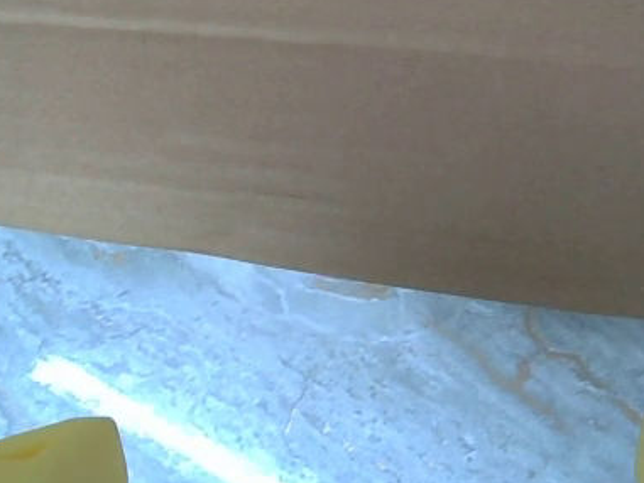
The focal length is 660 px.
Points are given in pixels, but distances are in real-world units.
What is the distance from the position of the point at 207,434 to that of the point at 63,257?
0.073 metres

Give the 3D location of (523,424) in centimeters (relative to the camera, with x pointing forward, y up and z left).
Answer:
(18.4, -5.1, -5.6)

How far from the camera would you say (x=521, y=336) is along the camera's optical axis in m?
0.184

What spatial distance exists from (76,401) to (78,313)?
2.7 cm

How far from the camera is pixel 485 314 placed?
18.7cm

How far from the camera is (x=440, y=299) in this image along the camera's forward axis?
7.48 inches

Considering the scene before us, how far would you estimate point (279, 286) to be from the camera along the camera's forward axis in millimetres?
202

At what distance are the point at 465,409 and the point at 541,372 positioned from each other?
0.024 m

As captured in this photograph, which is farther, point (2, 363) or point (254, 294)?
point (2, 363)

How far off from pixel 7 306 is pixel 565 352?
0.575 feet

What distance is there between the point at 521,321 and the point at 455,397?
0.094 feet

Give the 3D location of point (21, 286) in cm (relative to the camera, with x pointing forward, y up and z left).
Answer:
(22.3, -1.4, 9.7)

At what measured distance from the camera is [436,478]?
18.9 cm

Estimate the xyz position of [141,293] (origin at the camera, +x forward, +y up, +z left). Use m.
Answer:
(0.213, -0.016, 0.056)

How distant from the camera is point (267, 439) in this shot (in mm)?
202

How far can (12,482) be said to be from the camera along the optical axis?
7.6 centimetres

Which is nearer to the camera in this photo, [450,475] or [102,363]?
[450,475]

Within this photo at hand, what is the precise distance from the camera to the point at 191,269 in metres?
0.209

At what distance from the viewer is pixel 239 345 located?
0.205 meters

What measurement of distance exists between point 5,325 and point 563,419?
0.176 metres
